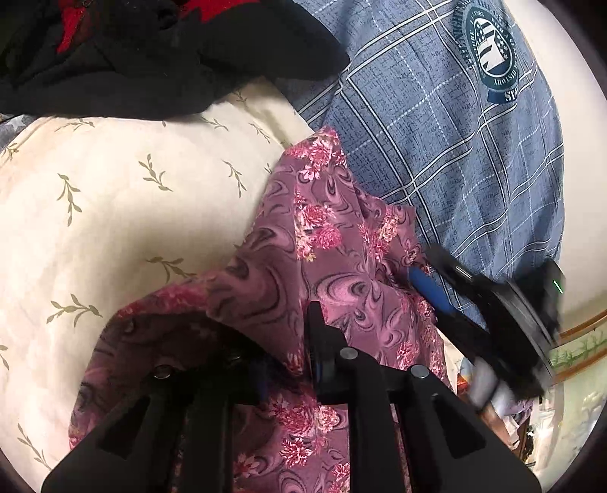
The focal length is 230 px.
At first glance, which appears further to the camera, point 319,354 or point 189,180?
point 189,180

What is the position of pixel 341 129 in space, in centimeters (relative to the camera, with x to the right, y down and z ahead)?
(4.3, -10.8, 18.8)

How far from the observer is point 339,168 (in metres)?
0.180

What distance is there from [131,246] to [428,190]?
26.4 centimetres

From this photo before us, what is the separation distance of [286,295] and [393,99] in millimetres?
193

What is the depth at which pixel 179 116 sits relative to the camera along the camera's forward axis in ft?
0.416

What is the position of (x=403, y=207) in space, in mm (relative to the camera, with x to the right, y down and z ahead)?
(117, -44, 227)

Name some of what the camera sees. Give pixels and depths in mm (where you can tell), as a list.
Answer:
- floral cloth (342,266)
- blue plaid shirt (455,159): 193 mm
- cream sheet (114,212): 88 mm
- black garment (159,57)

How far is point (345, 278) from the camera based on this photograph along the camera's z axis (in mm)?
138

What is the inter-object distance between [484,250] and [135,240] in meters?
0.393

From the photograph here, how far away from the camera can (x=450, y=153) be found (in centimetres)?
19.0

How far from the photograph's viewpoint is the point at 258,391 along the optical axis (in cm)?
6.3

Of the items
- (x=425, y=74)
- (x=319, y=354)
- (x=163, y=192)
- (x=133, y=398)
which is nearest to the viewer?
(x=133, y=398)

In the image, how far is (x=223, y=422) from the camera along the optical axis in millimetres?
48

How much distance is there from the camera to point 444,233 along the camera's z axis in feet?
0.819

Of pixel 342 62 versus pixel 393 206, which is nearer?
pixel 342 62

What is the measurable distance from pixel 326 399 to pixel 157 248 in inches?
3.92

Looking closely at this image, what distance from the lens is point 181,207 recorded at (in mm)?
115
